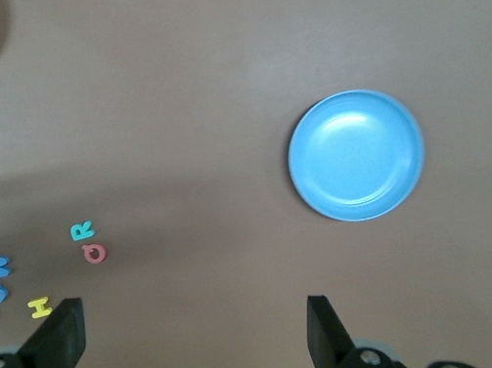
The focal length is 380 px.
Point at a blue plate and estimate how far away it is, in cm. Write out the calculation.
Pixel: (357, 143)
Endpoints: (289, 155), (424, 155)
Size in pixels = 424 - 289 = 135 px
Actual size ~ 20.1 cm
Depth = focal length * actual size / size in pixels = 380 * 20.1 / 135 = 56.6 cm
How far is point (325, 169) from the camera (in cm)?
58.0
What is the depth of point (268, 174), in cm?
58.7
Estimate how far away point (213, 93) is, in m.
0.573
